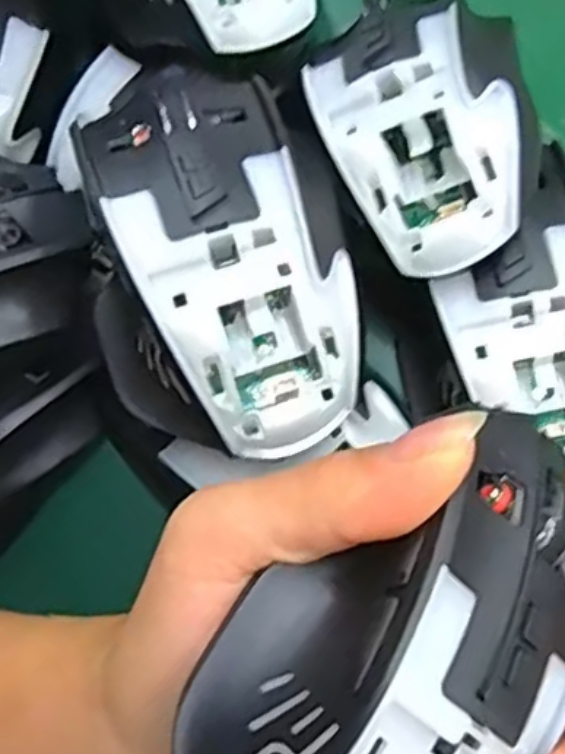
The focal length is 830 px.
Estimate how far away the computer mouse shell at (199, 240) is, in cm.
23.4
